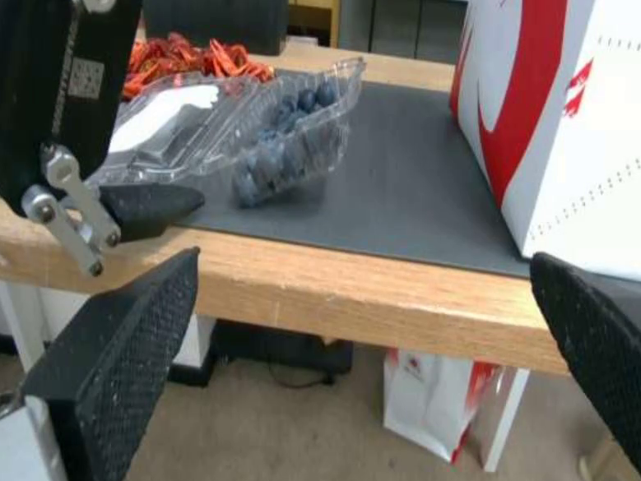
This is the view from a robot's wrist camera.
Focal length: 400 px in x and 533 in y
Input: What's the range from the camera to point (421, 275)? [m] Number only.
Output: 0.226
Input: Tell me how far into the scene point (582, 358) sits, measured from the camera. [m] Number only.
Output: 0.095
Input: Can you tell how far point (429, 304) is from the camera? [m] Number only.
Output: 0.207
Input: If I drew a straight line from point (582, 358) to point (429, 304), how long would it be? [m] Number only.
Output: 0.112
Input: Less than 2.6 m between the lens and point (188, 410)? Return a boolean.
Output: True
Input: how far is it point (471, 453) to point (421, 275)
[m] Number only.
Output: 1.001
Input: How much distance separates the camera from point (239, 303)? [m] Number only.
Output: 0.217
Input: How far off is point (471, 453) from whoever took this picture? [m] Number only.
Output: 1.067
